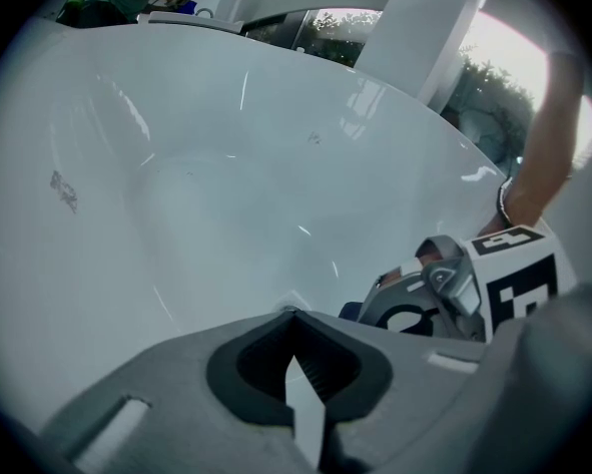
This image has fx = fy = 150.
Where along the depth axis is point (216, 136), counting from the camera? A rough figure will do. 44 cm
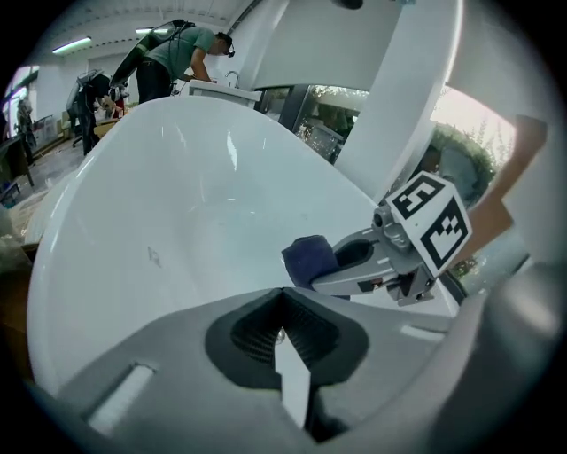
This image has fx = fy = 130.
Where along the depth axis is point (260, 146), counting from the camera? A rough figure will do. 60 cm
